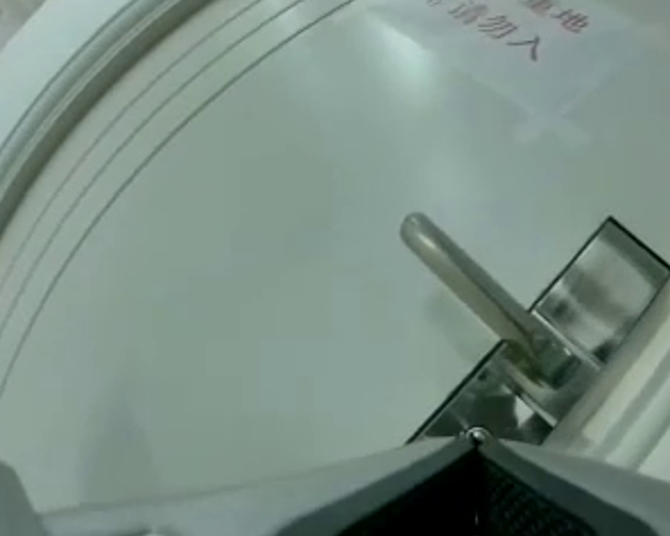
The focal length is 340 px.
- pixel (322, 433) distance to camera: 9.6 inches
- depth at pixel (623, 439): 5.4 inches
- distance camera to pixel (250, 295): 11.9 inches
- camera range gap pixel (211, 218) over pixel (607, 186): 5.7 inches
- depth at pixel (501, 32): 11.8 inches
